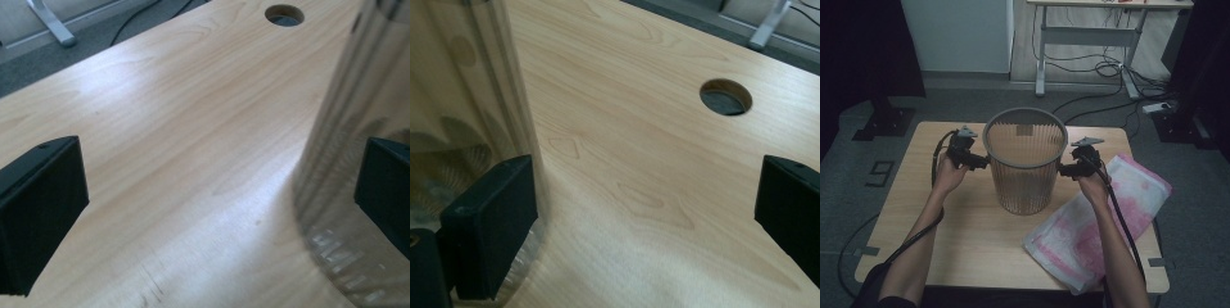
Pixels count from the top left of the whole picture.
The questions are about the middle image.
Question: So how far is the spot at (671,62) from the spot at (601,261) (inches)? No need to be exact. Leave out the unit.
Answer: 8

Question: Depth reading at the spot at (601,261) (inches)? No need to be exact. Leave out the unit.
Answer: 7

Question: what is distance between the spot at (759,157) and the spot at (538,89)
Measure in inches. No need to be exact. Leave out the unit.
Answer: 8

